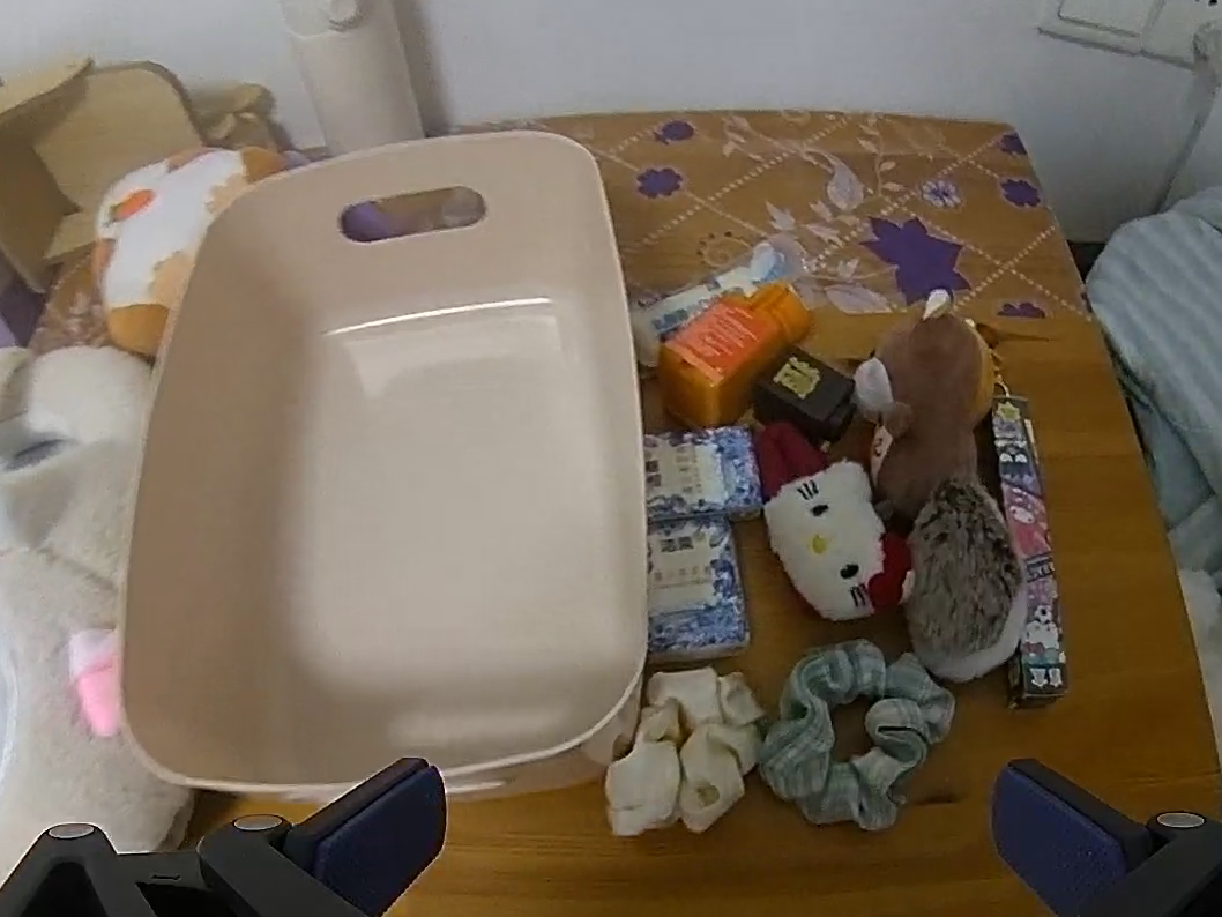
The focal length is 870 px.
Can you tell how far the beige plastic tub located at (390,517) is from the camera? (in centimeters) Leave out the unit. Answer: 41.8
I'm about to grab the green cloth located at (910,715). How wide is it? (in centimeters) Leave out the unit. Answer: 6.4
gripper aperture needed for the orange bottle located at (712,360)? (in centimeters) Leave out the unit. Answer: 4.2
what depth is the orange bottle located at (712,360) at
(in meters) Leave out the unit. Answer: 0.402
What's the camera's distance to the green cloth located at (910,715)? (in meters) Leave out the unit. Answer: 0.356
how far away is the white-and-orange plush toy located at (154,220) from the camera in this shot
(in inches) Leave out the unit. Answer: 14.5
